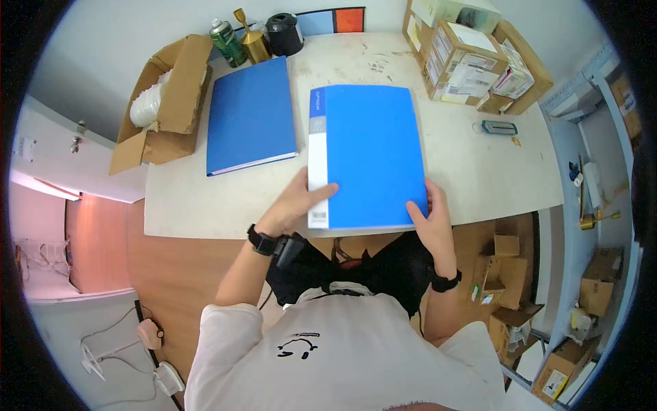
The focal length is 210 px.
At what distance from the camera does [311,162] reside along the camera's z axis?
39.9cm

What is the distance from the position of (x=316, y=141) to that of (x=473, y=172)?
14.19 inches

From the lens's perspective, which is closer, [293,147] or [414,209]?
[414,209]

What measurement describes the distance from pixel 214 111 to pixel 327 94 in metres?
0.311

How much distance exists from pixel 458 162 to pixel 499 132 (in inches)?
7.32

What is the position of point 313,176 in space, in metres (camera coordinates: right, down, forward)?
(-0.030, -0.036, 0.389)

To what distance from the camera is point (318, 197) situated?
14.66 inches

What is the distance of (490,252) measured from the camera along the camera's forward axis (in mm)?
871

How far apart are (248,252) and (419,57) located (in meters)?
0.638

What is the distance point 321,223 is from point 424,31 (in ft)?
1.740

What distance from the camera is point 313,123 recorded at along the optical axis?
41.3 cm

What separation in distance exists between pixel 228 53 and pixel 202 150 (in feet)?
0.986

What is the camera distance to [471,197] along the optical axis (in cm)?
38.8

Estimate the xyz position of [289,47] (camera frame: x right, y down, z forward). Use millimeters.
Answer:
(-117, -432, 491)

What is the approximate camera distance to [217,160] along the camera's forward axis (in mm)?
444

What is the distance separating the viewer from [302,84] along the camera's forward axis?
1.588 feet

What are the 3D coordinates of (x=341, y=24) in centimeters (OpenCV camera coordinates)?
(3.8, -55.1, 50.3)

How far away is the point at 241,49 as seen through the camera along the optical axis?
460 mm

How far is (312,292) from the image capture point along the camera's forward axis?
528 millimetres
